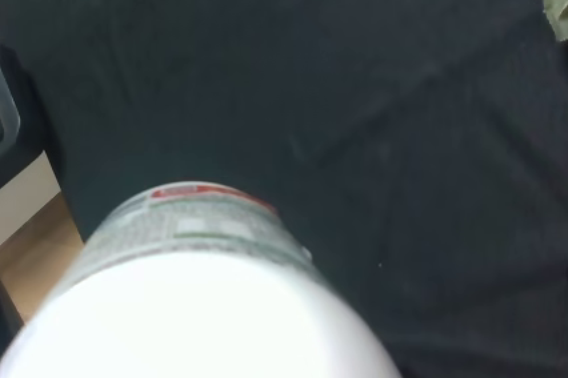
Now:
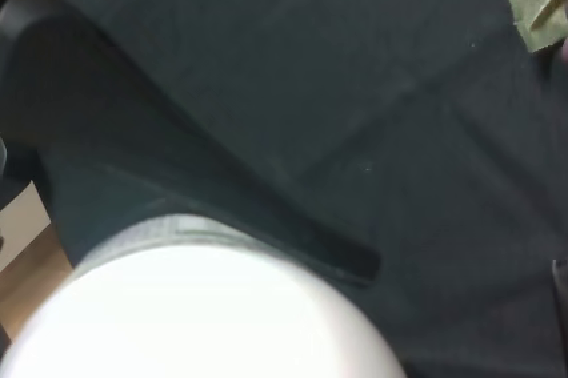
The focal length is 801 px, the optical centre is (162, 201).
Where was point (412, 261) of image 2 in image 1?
[426, 247]
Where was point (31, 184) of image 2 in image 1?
[42, 154]
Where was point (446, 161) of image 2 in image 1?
[465, 148]
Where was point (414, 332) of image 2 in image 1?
[424, 318]
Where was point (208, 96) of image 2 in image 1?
[226, 73]
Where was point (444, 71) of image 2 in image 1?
[469, 57]
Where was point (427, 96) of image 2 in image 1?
[450, 82]
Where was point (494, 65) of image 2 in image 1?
[519, 53]
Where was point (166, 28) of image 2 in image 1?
[186, 3]
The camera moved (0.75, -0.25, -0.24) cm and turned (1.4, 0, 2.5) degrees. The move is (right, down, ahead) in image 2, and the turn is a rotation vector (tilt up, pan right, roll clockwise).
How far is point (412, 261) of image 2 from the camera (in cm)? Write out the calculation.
Match in image 1: (426, 247)
Lens distortion: small
With the camera's turn undone = (426, 247) rotated by (-1.4, 0, -2.5) degrees = (429, 255)
Disparity in x = 429 − 412 = 17 px
Pixels from centre = 429 − 162 = 267 px
Depth = (focal length × move right − pixels from centre × move ahead) / disparity = (801 × 0.75 − 267 × (-0.24)) / 17 = (600.75 − (-64.08)) / 17 = 664.83 / 17 = 39.1 cm
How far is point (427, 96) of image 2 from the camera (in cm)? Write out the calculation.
Match in image 1: (450, 82)
Lens distortion: small
With the camera's turn undone = (450, 82) rotated by (-1.4, 0, -2.5) degrees = (444, 90)
Disparity in x = 444 − 427 = 17 px
Pixels from centre = 444 − 162 = 282 px
Depth = (focal length × move right − pixels from centre × move ahead) / disparity = (801 × 0.75 − 282 × (-0.24)) / 17 = (600.75 − (-67.68)) / 17 = 668.43 / 17 = 39.3 cm
